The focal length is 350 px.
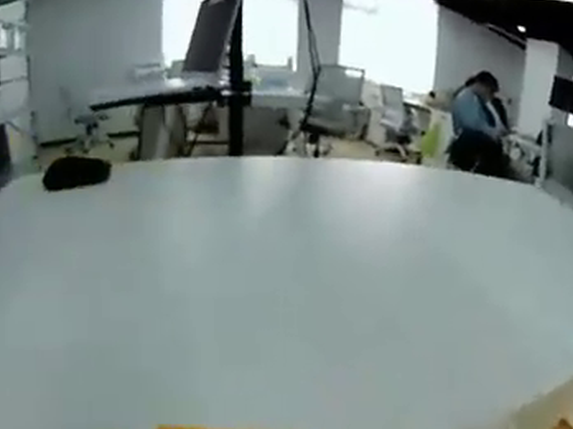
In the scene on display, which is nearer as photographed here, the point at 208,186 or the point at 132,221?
the point at 132,221

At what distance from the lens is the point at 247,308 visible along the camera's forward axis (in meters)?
0.221

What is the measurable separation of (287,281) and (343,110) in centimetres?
239.5

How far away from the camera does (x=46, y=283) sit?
0.214 metres

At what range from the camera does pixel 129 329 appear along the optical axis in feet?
0.611

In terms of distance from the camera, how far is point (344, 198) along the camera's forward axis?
1.415ft

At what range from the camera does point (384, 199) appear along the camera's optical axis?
448 mm

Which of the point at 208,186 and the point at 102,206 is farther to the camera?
the point at 208,186

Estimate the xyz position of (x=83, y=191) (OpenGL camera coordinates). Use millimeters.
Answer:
(-253, 38, -388)

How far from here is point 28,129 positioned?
9.273 feet

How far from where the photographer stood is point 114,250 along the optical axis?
0.266 metres

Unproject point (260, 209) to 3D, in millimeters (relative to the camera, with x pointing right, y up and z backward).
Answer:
(-27, 5, -370)

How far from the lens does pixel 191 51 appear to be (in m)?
0.818

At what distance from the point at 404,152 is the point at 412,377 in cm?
423.1

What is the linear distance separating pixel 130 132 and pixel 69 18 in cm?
175.4

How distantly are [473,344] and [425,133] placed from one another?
3.960 metres

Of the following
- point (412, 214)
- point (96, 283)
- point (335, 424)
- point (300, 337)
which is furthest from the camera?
point (412, 214)

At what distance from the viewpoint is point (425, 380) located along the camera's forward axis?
17.8 cm

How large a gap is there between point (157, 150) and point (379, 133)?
3354mm

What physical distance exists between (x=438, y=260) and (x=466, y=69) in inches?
231.54

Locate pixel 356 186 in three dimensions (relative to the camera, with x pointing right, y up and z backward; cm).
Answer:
(9.8, 4.1, -48.4)

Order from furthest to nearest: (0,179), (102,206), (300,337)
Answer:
(0,179)
(102,206)
(300,337)
